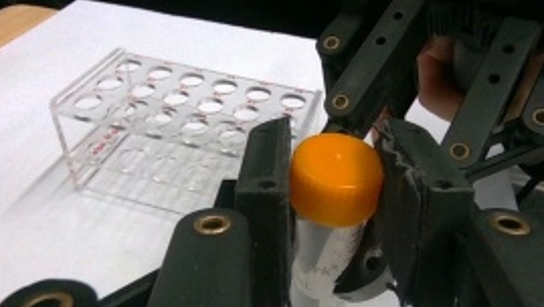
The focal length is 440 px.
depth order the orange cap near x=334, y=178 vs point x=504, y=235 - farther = the orange cap near x=334, y=178
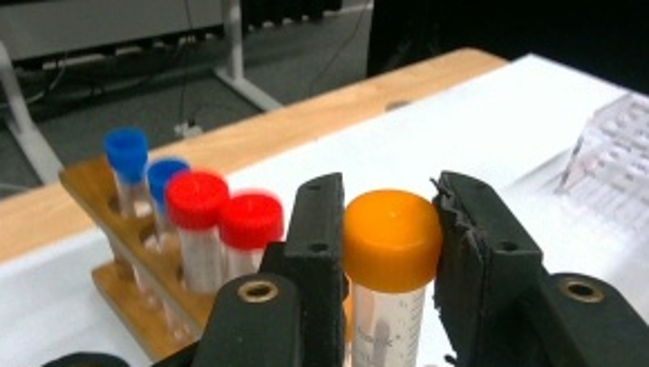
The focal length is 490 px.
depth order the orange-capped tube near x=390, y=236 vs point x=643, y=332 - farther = the orange-capped tube near x=390, y=236
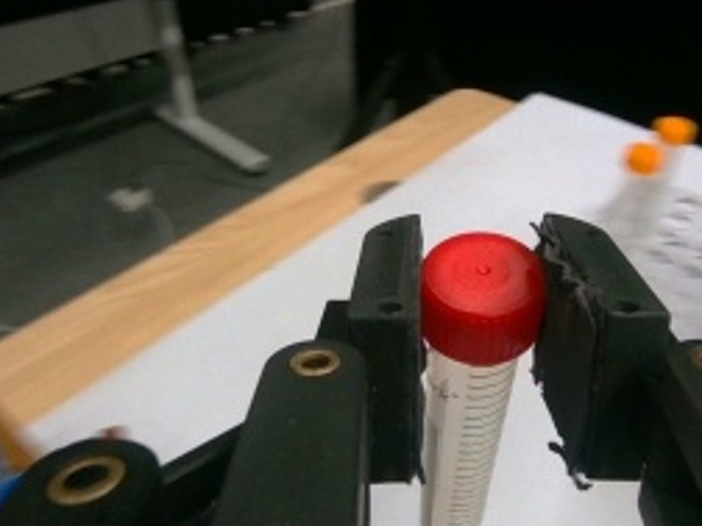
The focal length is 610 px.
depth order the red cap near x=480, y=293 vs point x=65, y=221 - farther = point x=65, y=221
